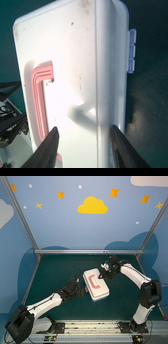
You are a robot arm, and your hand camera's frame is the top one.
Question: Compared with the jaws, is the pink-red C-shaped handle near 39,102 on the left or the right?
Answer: Left, that's it.

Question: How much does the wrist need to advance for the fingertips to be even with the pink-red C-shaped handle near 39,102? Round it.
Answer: Something like 4 cm.

